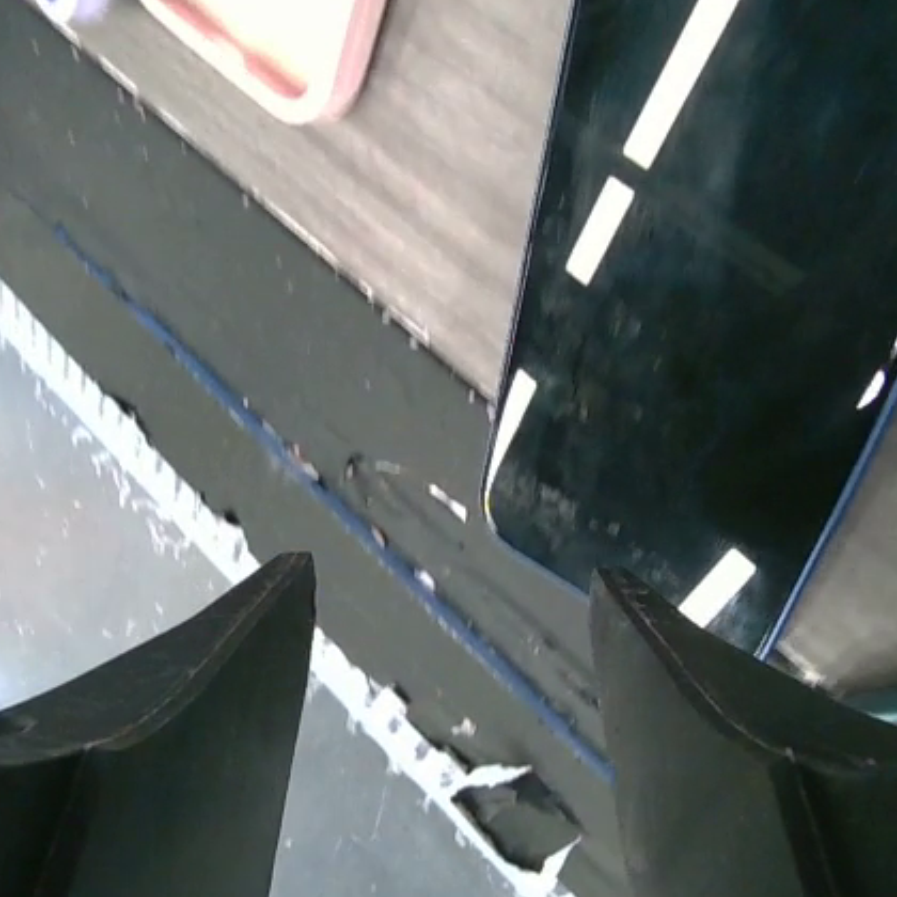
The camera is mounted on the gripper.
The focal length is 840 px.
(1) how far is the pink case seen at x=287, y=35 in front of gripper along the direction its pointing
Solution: 11.0 centimeters
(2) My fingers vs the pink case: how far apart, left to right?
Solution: 3.7 centimeters to the left
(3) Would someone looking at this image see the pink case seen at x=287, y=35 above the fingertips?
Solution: yes
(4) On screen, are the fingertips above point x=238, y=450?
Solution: no
